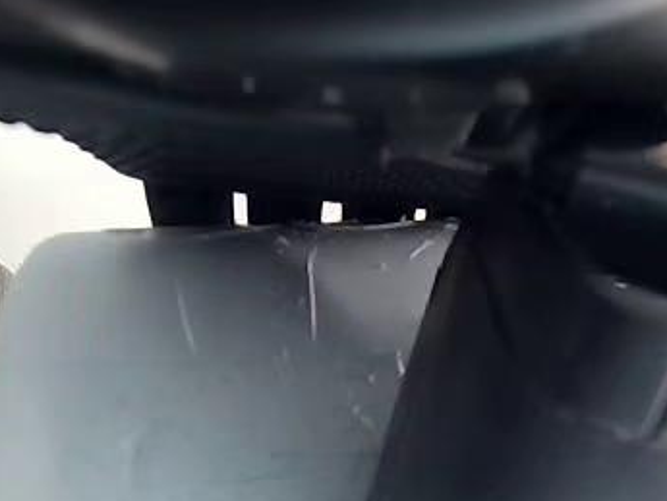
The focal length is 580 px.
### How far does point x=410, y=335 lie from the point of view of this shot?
Approximately 0.086m

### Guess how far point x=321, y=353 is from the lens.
Approximately 0.089m

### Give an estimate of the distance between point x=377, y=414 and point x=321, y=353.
Approximately 0.013m

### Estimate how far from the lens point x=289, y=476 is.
Approximately 0.086m

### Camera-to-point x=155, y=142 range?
Approximately 0.070m

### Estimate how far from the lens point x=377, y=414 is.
Approximately 0.083m

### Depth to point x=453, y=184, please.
Approximately 0.068m

